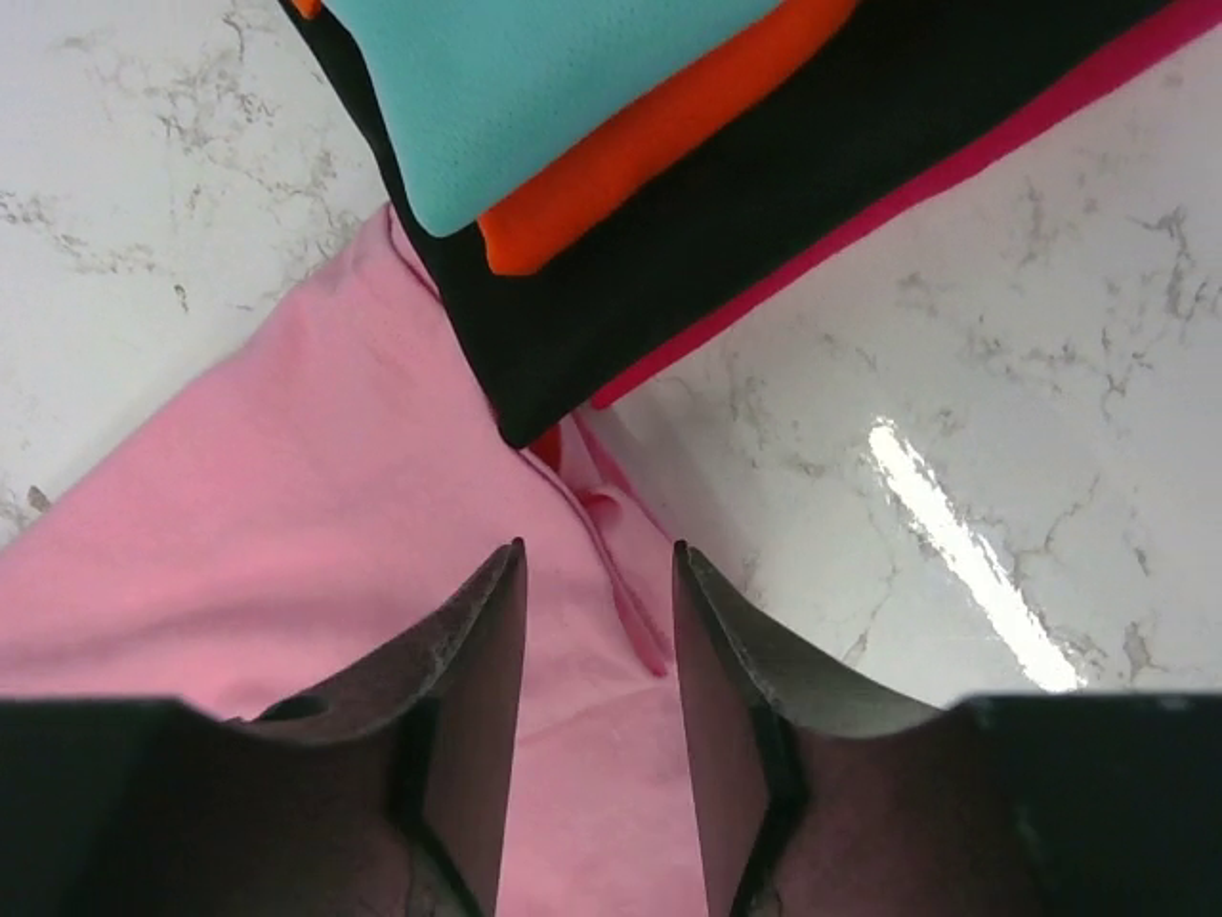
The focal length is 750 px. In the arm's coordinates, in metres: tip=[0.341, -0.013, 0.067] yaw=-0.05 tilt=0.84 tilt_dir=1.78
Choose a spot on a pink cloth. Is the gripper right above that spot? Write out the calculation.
Pink cloth: at (329, 482)
Where the gripper would land: (651, 527)
Error right in the image ≈ -0.099 m
Error up in the image ≈ 0.009 m
Image right, in the arm's axes = (cos(yaw), sin(yaw)) = (cos(-0.05), sin(-0.05)) = (0.999, -0.050)
Image up, in the arm's axes = (-sin(yaw), cos(yaw)) = (0.050, 0.999)
Move = error right × image right + error up × image up = -0.099 × (0.999, -0.050) + 0.009 × (0.050, 0.999) = (-0.098, 0.014) m
Target = tip + move = (0.341, -0.013) + (-0.098, 0.014) = (0.243, 0.001) m
Length of the move = √((-0.098)² + 0.014²) = 0.099 m
Lined up (within 0.02 m)? 0.099 ≥ 0.02, so no
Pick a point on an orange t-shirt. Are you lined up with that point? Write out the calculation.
Orange t-shirt: at (669, 123)
Where the gripper would land: (651, 527)
Error right in the image ≈ 0.016 m
Error up in the image ≈ 0.081 m
Image right, in the arm's axes = (cos(yaw), sin(yaw)) = (cos(-0.05), sin(-0.05)) = (0.999, -0.050)
Image up, in the arm's axes = (-sin(yaw), cos(yaw)) = (0.050, 0.999)
Move = error right × image right + error up × image up = 0.016 × (0.999, -0.050) + 0.081 × (0.050, 0.999) = (0.020, 0.080) m
Target = tip + move = (0.341, -0.013) + (0.020, 0.080) = (0.361, 0.067) m
Length of the move = √(0.020² + 0.080²) = 0.082 m
Lined up (within 0.02 m)? 0.082 ≥ 0.02, so no
